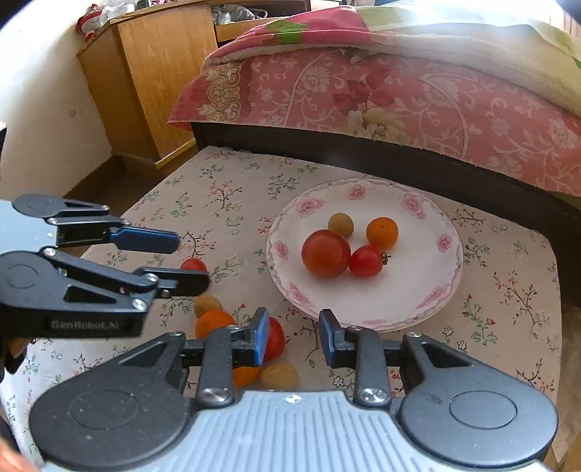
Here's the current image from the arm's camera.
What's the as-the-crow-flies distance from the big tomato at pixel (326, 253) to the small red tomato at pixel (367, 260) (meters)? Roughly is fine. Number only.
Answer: 0.04
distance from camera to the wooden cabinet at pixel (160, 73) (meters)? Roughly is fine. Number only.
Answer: 0.63
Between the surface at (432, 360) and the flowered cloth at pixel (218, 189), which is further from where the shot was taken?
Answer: flowered cloth at pixel (218, 189)
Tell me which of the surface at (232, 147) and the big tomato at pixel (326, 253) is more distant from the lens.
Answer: surface at (232, 147)
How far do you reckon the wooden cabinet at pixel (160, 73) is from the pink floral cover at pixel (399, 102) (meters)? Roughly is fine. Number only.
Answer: 0.74
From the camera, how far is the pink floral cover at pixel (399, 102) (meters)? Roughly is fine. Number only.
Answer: 0.27
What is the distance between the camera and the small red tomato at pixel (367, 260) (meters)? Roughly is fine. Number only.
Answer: 0.23
